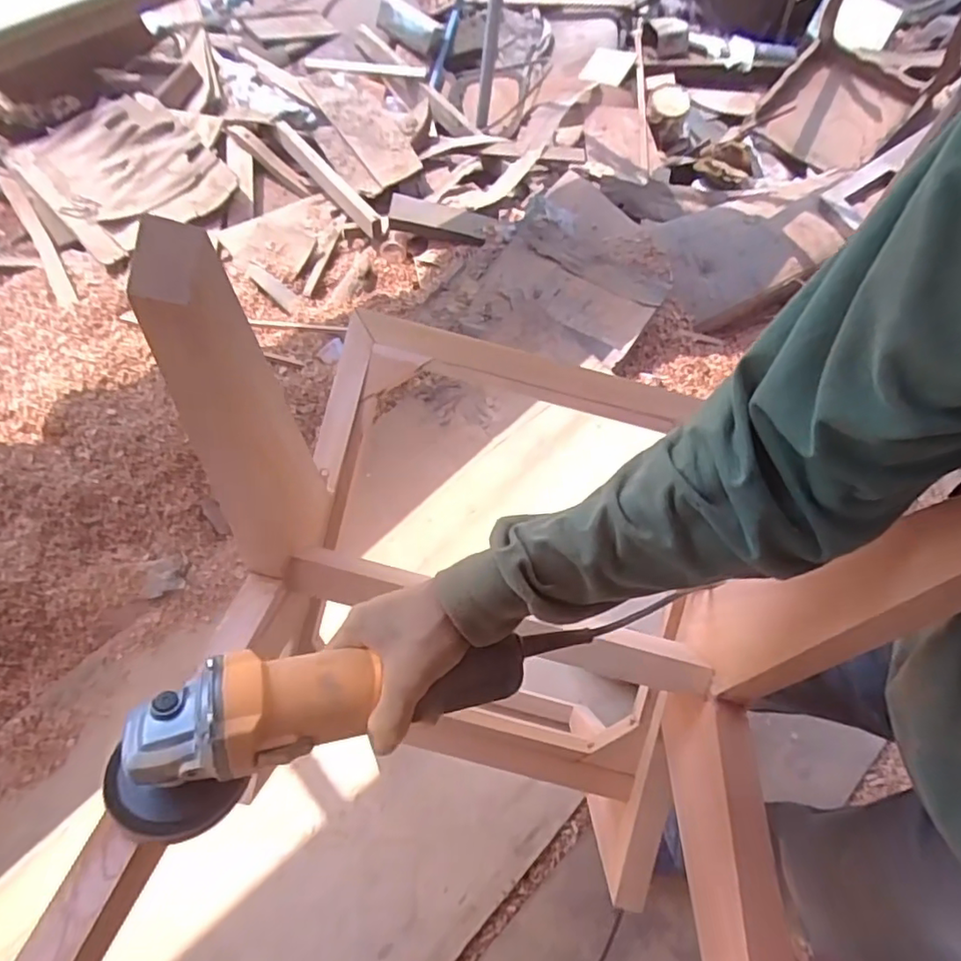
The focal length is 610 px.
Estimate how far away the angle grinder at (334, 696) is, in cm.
41.9
